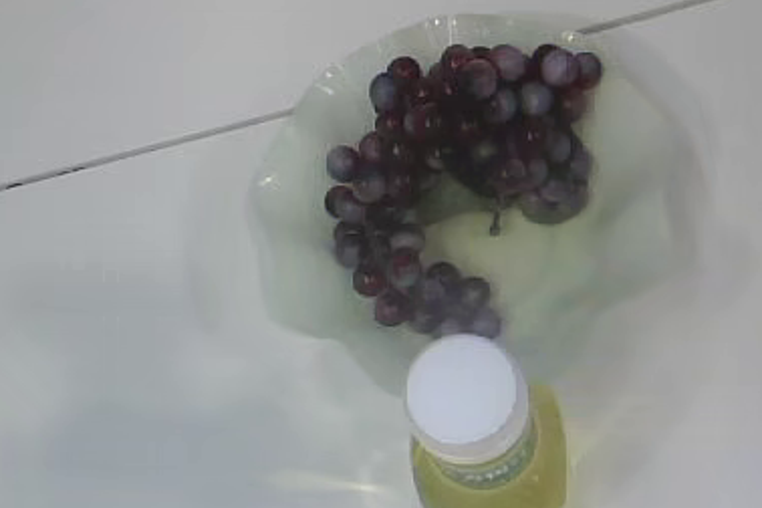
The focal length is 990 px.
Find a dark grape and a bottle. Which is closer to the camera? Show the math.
Dark grape: at (394, 305), depth ≈ 53.1 cm
Bottle: at (488, 448), depth ≈ 32.3 cm
Depths: 32.3 < 53.1
Closer: bottle
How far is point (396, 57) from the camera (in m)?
0.547
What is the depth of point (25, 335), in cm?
59.7
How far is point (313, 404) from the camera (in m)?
0.552
